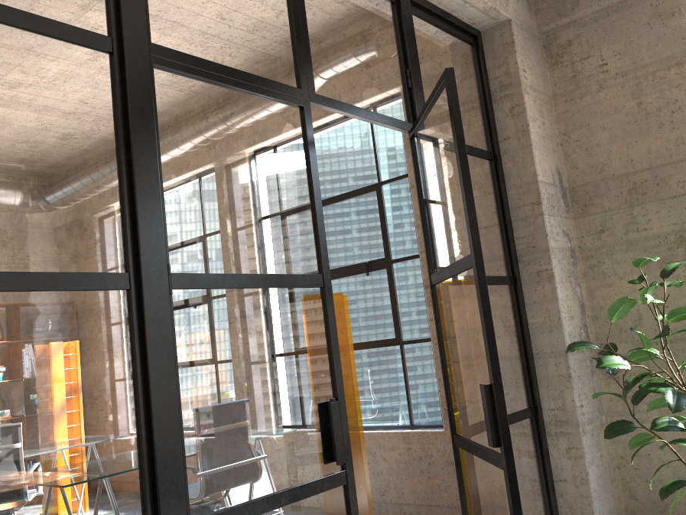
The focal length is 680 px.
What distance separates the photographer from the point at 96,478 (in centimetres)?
185

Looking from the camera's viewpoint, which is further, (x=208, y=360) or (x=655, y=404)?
(x=655, y=404)

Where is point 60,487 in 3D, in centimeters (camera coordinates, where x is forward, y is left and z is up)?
(177, 74, -60)

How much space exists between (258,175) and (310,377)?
30.9 inches

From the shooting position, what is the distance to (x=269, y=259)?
2.51 meters

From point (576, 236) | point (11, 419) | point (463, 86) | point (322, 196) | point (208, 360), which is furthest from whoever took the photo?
point (322, 196)

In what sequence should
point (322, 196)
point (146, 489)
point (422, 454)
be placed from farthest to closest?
point (322, 196), point (422, 454), point (146, 489)

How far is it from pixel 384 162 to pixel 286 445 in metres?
3.28

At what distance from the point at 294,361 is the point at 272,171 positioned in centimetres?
73

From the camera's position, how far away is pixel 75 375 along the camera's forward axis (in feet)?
6.08

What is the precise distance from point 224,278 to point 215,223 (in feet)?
0.64

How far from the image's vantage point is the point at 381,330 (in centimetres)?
530

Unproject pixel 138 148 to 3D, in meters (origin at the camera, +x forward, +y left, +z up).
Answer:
(2.10, 0.64, 0.34)

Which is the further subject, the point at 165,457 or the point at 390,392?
the point at 390,392

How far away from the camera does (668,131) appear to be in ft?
12.9

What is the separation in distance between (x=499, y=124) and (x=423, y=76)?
743 millimetres

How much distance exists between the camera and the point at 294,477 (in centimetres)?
241

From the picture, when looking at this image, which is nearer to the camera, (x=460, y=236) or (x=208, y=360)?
(x=208, y=360)

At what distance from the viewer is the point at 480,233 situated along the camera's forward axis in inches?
150

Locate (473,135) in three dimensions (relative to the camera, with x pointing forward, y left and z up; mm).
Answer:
(3973, -766, 717)

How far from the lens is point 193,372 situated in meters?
2.16

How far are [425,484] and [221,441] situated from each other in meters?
3.09

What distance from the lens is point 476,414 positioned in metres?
2.82
